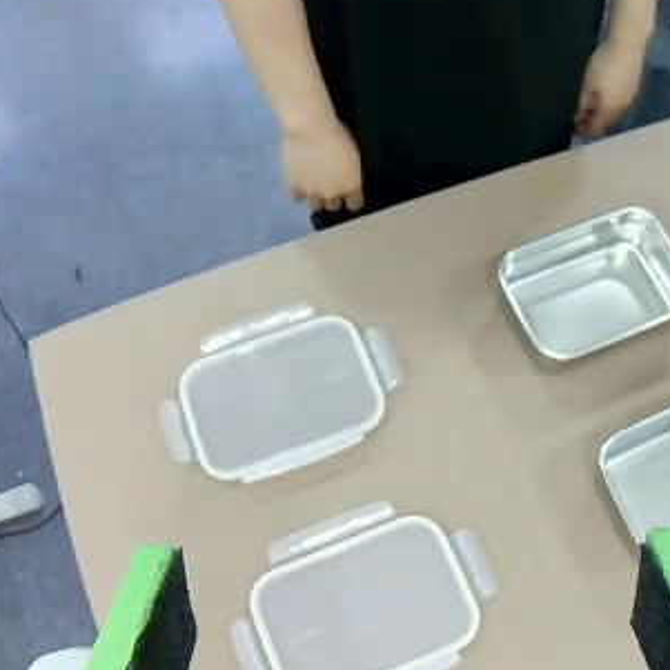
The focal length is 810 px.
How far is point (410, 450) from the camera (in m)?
0.758
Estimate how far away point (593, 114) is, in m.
0.932
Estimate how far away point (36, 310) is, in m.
1.812
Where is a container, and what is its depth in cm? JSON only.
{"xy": [604, 279], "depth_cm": 84.3}
